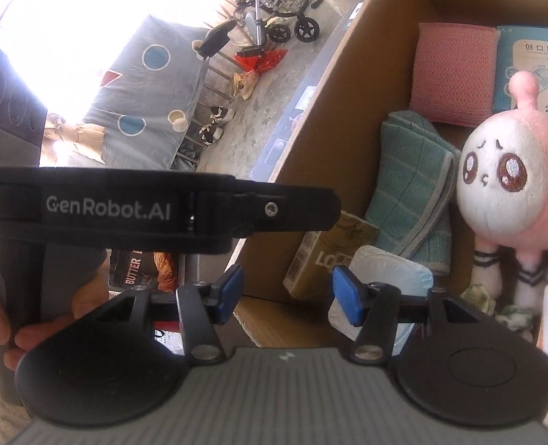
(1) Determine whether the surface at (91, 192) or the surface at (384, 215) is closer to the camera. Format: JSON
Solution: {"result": "surface at (91, 192)"}
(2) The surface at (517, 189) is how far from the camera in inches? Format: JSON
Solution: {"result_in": 5.2}
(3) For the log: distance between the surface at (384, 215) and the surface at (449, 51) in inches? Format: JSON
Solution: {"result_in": 8.0}
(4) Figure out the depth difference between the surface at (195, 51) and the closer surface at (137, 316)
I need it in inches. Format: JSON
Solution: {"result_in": 71.7}
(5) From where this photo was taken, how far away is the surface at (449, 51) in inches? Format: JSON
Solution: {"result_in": 8.5}
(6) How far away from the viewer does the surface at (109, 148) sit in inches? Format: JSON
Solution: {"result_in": 74.0}
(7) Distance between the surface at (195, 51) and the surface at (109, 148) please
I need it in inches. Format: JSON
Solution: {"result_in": 41.6}
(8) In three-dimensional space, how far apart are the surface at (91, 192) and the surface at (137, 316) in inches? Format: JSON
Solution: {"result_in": 1.5}
